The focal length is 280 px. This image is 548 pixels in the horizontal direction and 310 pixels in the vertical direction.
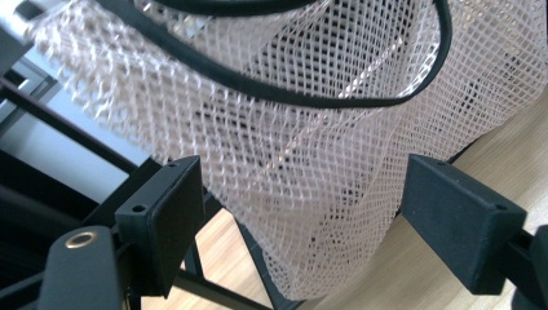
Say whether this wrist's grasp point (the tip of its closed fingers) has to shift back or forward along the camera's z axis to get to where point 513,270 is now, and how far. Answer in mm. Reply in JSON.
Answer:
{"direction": "back", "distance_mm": 49}

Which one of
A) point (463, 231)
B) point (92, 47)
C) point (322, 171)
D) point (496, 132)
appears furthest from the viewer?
point (496, 132)

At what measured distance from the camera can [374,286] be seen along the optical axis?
0.271 m

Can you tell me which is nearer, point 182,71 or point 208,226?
point 182,71

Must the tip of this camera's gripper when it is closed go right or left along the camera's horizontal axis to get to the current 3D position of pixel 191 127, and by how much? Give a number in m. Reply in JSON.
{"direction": "left", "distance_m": 0.049}

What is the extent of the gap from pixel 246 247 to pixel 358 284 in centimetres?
17.2

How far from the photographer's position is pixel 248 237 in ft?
1.278

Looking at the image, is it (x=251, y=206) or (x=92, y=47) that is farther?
(x=251, y=206)

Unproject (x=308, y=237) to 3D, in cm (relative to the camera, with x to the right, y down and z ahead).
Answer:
(2.2, 5.4, 18.5)

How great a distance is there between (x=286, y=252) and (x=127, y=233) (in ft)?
0.426

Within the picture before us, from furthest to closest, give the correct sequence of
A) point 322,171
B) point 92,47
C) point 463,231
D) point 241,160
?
point 322,171, point 241,160, point 92,47, point 463,231

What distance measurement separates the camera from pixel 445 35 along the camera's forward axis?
176 millimetres

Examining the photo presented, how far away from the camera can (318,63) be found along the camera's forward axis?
0.522 ft

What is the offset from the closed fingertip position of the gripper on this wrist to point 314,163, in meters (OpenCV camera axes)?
(0.015, -0.003, 0.055)

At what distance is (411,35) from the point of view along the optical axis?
0.176 meters

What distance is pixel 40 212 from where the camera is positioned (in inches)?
6.29

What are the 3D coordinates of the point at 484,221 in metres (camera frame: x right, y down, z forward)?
(0.050, 0.016, 0.067)

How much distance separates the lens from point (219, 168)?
143 millimetres

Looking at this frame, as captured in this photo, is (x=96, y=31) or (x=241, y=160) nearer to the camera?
(x=96, y=31)

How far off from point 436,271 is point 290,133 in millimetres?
200

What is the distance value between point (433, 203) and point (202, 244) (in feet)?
1.409

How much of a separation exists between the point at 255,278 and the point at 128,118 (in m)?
0.296

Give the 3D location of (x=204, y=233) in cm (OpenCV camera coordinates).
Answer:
(-11.7, 13.1, 47.3)

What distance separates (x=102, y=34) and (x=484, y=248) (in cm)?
15.0

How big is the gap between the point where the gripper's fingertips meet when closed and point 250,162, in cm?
4.3

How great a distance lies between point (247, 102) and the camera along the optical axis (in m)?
0.141

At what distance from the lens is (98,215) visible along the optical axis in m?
0.177
